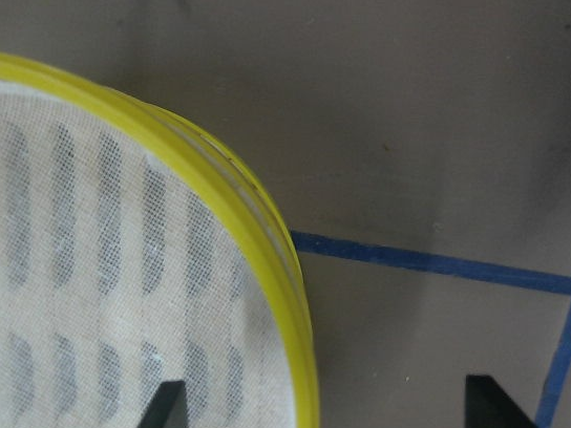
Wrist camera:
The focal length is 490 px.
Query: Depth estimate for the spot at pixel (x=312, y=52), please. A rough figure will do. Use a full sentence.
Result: The estimated depth of the spot at pixel (x=312, y=52) from the camera is 10 inches.
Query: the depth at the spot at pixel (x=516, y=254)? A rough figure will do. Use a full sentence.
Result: The spot at pixel (x=516, y=254) has a depth from the camera of 10 inches.
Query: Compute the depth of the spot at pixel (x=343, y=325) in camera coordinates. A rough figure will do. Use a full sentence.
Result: The distance between the camera and the spot at pixel (x=343, y=325) comes out to 10 inches.
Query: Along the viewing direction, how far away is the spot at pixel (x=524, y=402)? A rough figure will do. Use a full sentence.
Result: The depth of the spot at pixel (x=524, y=402) is 11 inches.
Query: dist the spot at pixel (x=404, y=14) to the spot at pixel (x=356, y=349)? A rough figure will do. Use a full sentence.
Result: As the crow flies, the spot at pixel (x=404, y=14) to the spot at pixel (x=356, y=349) is 7 inches.
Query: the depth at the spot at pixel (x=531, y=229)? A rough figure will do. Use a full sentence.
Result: The distance between the camera and the spot at pixel (x=531, y=229) comes out to 10 inches.
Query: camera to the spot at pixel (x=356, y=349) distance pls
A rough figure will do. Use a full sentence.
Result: From the viewpoint of this photo, the spot at pixel (x=356, y=349) is 11 inches away.
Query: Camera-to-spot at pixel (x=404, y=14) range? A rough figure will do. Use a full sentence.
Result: Relative to the camera, the spot at pixel (x=404, y=14) sits at a depth of 9 inches.
